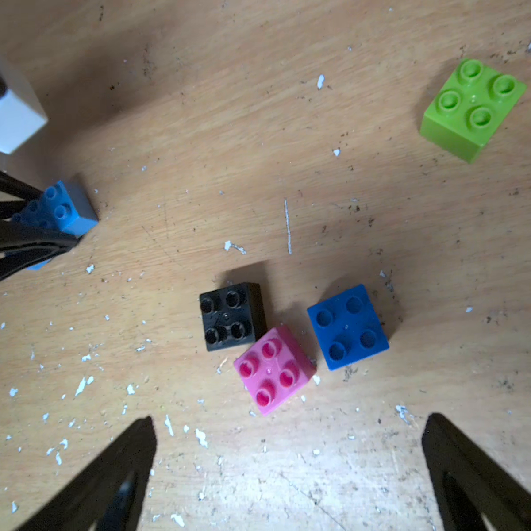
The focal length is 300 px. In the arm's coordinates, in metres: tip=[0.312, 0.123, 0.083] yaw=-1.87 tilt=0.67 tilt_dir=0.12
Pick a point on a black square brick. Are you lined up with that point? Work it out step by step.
Black square brick: pixel (232, 317)
Going straight down, the gripper lands at: (323, 380)
Error right in the picture: about -0.048 m
Error up in the picture: about 0.032 m
Picture right, in the arm's axes = (cos(yaw), sin(yaw)) = (cos(-1.87), sin(-1.87)) = (-0.295, -0.956)
Picture up, in the arm's axes = (-sin(yaw), cos(yaw)) = (0.956, -0.295)
Move = error right * picture right + error up * picture up = -0.048 * (-0.295, -0.956) + 0.032 * (0.956, -0.295) = (0.045, 0.036) m
Goal = tip + move = (0.312, 0.123) + (0.045, 0.036) = (0.357, 0.159) m
Length of the move = sqrt(0.045^2 + 0.036^2) = 0.058 m
Lined up (within 0.02 m)? 0.058 >= 0.02, so no
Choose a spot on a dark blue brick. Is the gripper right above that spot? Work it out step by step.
Dark blue brick: pixel (348, 327)
Going straight down, the gripper lands at: (323, 380)
Error right in the picture: about 0.016 m
Error up in the picture: about 0.028 m
Picture right, in the arm's axes = (cos(yaw), sin(yaw)) = (cos(-1.87), sin(-1.87)) = (-0.295, -0.956)
Picture up, in the arm's axes = (-sin(yaw), cos(yaw)) = (0.956, -0.295)
Move = error right * picture right + error up * picture up = 0.016 * (-0.295, -0.956) + 0.028 * (0.956, -0.295) = (0.022, -0.024) m
Goal = tip + move = (0.312, 0.123) + (0.022, -0.024) = (0.334, 0.099) m
Length of the move = sqrt(0.022^2 + (-0.024)^2) = 0.033 m
Lined up (within 0.02 m)? 0.033 >= 0.02, so no
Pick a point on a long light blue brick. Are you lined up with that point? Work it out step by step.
Long light blue brick: pixel (67, 209)
Going straight down, the gripper lands at: (323, 380)
Error right in the picture: about -0.181 m
Error up in the picture: about 0.101 m
Picture right, in the arm's axes = (cos(yaw), sin(yaw)) = (cos(-1.87), sin(-1.87)) = (-0.295, -0.956)
Picture up, in the arm's axes = (-sin(yaw), cos(yaw)) = (0.956, -0.295)
Move = error right * picture right + error up * picture up = -0.181 * (-0.295, -0.956) + 0.101 * (0.956, -0.295) = (0.150, 0.143) m
Goal = tip + move = (0.312, 0.123) + (0.150, 0.143) = (0.462, 0.266) m
Length of the move = sqrt(0.150^2 + 0.143^2) = 0.207 m
Lined up (within 0.02 m)? 0.207 >= 0.02, so no
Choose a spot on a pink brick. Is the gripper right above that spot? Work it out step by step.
Pink brick: pixel (273, 370)
Going straight down, the gripper lands at: (323, 380)
Error right in the picture: about -0.023 m
Error up in the picture: about 0.007 m
Picture right, in the arm's axes = (cos(yaw), sin(yaw)) = (cos(-1.87), sin(-1.87)) = (-0.295, -0.956)
Picture up, in the arm's axes = (-sin(yaw), cos(yaw)) = (0.956, -0.295)
Move = error right * picture right + error up * picture up = -0.023 * (-0.295, -0.956) + 0.007 * (0.956, -0.295) = (0.013, 0.020) m
Goal = tip + move = (0.312, 0.123) + (0.013, 0.020) = (0.325, 0.143) m
Length of the move = sqrt(0.013^2 + 0.020^2) = 0.024 m
Lined up (within 0.02 m)? 0.024 >= 0.02, so no
